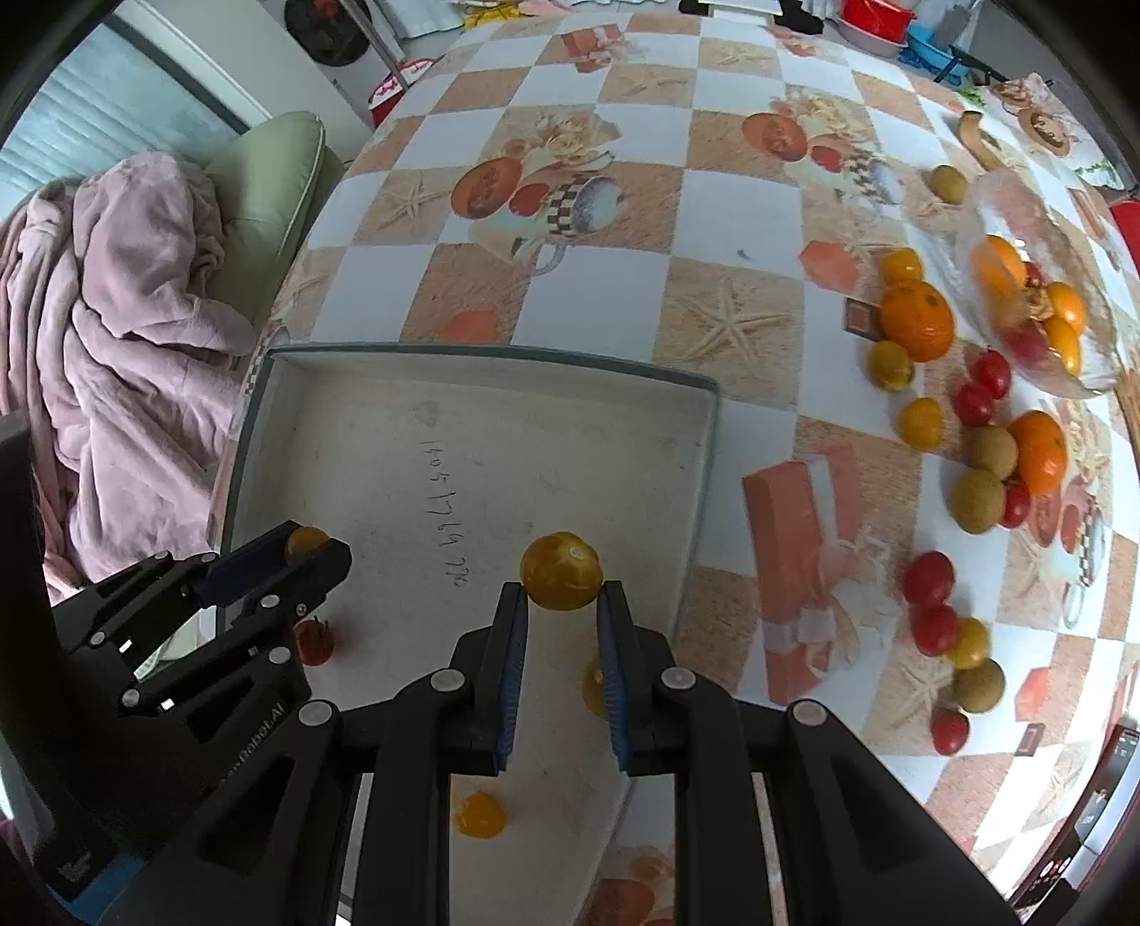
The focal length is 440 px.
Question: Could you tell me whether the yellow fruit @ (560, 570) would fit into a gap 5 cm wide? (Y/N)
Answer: Y

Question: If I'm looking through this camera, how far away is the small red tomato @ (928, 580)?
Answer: 12.0 cm

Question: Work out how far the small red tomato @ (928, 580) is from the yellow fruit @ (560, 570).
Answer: 14.0 cm

